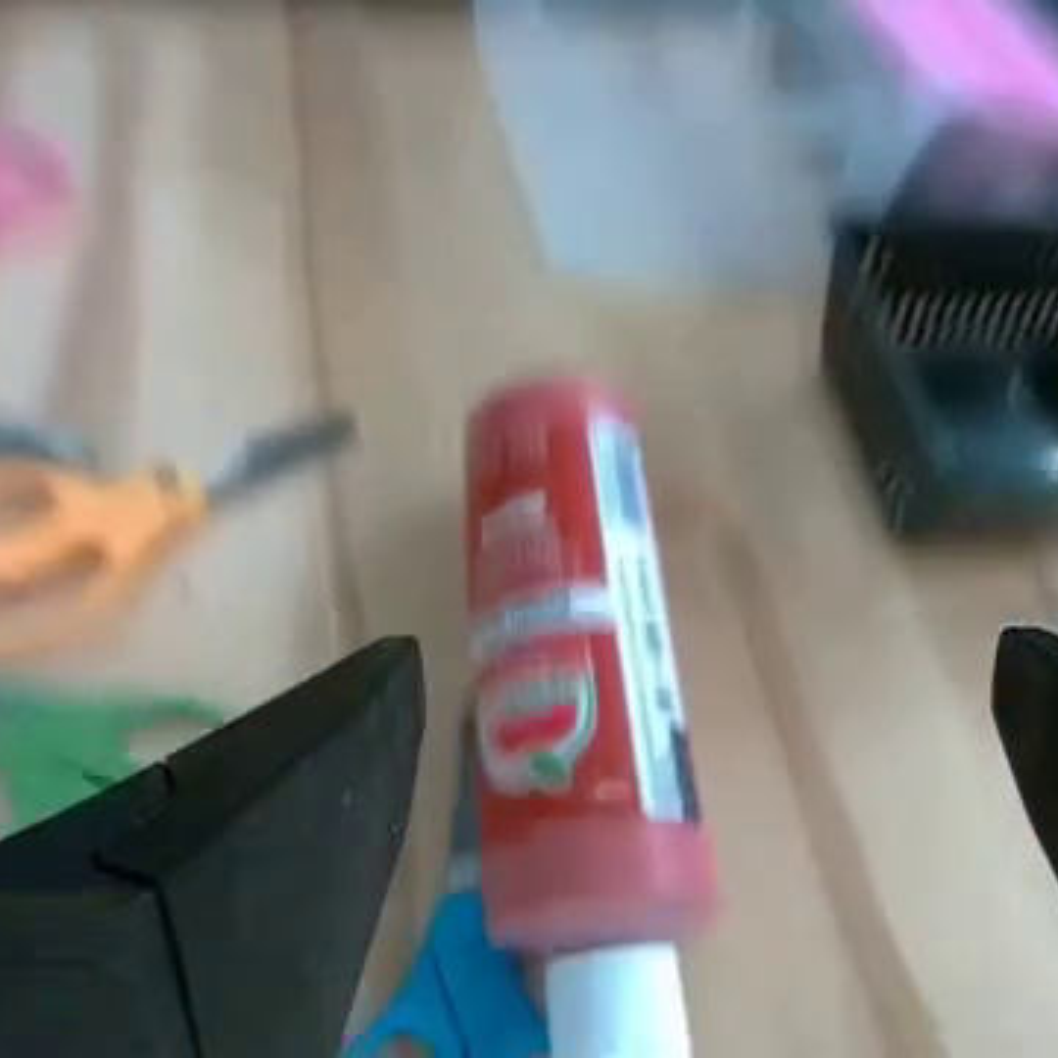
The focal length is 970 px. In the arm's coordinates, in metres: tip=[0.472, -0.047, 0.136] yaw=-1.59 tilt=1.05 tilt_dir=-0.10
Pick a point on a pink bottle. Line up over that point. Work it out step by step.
Pink bottle: pixel (598, 850)
Going straight down, the gripper lands at: (625, 951)
Gap right in the image: about -0.007 m
Gap up in the image: about 0.016 m
Image right, in the arm's axes = (cos(yaw), sin(yaw)) = (cos(-1.59), sin(-1.59)) = (-0.019, -1.000)
Image up, in the arm's axes = (-sin(yaw), cos(yaw)) = (1.000, -0.019)
Move = gap right * image right + gap up * image up = -0.007 * (-0.019, -1.000) + 0.016 * (1.000, -0.019) = (0.016, 0.007) m
New position = tip + move = (0.472, -0.047) + (0.016, 0.007) = (0.488, -0.040) m
Distance to move = sqrt(0.016^2 + 0.007^2) = 0.017 m
Lined up before the move (within 0.02 m)? 0.017 < 0.02, so yes
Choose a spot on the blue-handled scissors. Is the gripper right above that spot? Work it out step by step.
Blue-handled scissors: pixel (459, 1009)
Going straight down, the gripper lands at: (625, 951)
Gap right in the image: about -0.032 m
Gap up in the image: about -0.005 m
Image right, in the arm's axes = (cos(yaw), sin(yaw)) = (cos(-1.59), sin(-1.59)) = (-0.019, -1.000)
Image up, in the arm's axes = (-sin(yaw), cos(yaw)) = (1.000, -0.019)
Move = gap right * image right + gap up * image up = -0.032 * (-0.019, -1.000) + (-0.005) * (1.000, -0.019) = (-0.004, 0.032) m
New position = tip + move = (0.472, -0.047) + (-0.004, 0.032) = (0.468, -0.015) m
Distance to move = sqrt((-0.004)^2 + 0.032^2) = 0.032 m
Lined up (within 0.02 m)? 0.032 >= 0.02, so no
